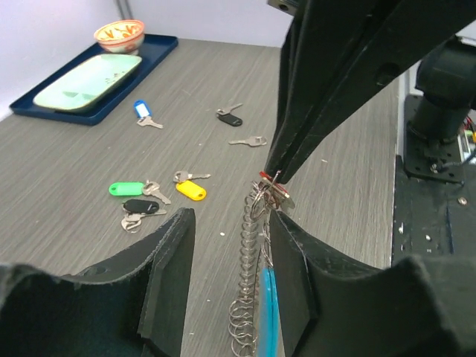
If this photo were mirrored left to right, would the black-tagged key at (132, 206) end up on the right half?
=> yes
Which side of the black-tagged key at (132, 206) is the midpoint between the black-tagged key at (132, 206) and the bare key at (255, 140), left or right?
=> right
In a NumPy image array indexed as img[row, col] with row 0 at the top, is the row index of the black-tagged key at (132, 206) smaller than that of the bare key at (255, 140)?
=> no
